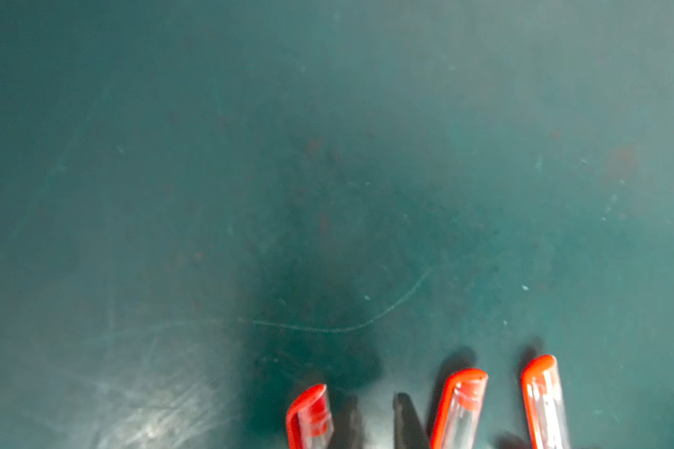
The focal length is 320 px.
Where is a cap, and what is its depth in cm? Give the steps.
Location: (464, 387)
Edges: (434, 421), (475, 431)
Apparent size = √((475 − 434)² + (431 − 421)²) = 42 px
True size ≈ 1.4 cm
Depth = focal length × true size ÷ apparent size = 320 × 1.4 ÷ 42 = 10.7 cm
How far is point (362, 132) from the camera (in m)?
0.105
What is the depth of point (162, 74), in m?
0.090
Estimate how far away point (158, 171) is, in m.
0.090
